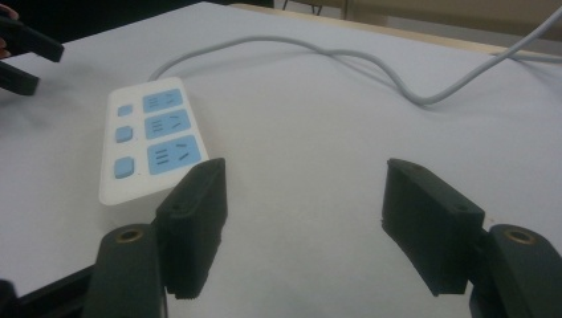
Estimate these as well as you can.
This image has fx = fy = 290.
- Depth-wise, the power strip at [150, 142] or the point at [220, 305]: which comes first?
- Looks like the point at [220, 305].
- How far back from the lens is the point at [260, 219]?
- 19.5 cm or so.
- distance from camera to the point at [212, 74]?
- 36.4 cm from the camera.
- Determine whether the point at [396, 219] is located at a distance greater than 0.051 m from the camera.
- Yes
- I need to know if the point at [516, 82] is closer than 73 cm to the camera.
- Yes
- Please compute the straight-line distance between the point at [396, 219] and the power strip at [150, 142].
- approx 18.5 cm
